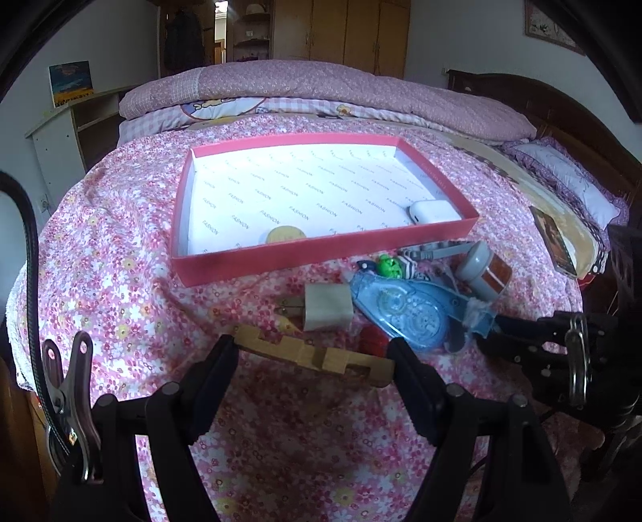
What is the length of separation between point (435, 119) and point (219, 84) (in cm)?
81.1

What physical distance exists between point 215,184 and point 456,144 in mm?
822

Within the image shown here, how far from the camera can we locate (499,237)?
24.9cm

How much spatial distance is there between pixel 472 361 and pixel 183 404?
0.604 ft

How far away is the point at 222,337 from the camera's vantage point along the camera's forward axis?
10.9 centimetres

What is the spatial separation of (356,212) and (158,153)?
15.41 inches

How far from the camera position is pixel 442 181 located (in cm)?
25.0

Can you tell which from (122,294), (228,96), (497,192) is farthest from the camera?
(228,96)

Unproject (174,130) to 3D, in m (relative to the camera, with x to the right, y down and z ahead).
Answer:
(-0.408, -0.432, 0.561)

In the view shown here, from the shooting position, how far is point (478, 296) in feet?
0.58

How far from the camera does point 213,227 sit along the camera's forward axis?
201 millimetres

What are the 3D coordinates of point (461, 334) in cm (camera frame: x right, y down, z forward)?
(10.3, 4.1, 14.2)

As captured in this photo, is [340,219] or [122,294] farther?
[340,219]

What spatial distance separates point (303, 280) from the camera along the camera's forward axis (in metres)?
0.18

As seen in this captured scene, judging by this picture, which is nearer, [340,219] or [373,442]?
[373,442]

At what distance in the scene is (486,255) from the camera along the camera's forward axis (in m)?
0.17

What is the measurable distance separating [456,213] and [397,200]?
7.1cm

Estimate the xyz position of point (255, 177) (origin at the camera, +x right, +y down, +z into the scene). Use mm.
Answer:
(-61, -106, 251)

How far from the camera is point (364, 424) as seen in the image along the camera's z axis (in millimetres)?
123

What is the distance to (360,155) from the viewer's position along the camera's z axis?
1.006 ft

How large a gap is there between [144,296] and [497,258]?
285mm

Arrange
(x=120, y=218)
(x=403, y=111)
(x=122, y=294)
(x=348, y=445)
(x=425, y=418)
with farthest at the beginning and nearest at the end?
(x=403, y=111), (x=120, y=218), (x=122, y=294), (x=348, y=445), (x=425, y=418)

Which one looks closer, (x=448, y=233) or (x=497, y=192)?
(x=448, y=233)
